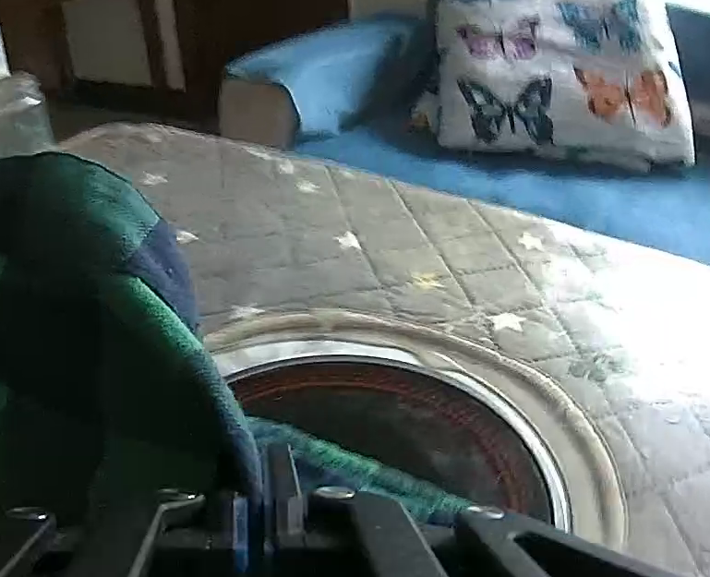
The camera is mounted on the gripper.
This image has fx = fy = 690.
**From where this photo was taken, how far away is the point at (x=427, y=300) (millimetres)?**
About 491 mm.

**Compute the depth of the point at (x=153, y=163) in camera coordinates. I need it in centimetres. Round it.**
About 73 cm.

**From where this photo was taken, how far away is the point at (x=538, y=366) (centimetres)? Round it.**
About 43 cm.

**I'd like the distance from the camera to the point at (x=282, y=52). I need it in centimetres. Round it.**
About 167 cm.

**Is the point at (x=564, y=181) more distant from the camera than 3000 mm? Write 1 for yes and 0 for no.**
0

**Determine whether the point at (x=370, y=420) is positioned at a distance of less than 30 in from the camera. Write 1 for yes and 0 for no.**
1

